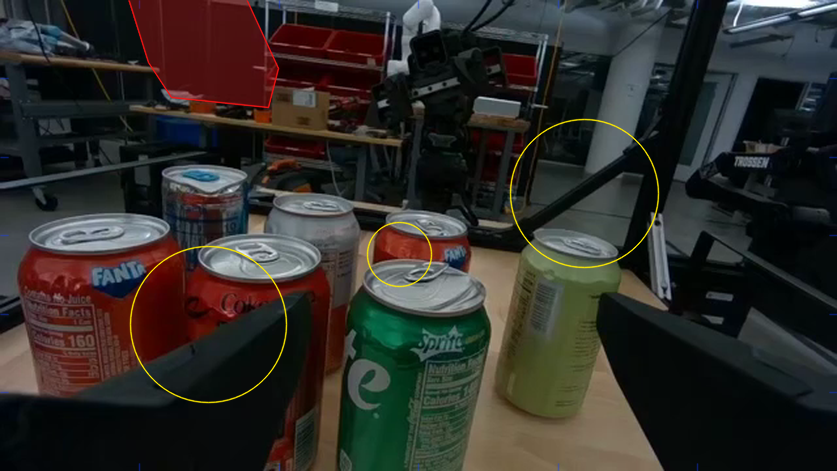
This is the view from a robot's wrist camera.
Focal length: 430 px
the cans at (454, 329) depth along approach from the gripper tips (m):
0.056
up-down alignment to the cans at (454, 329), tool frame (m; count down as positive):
+0.039
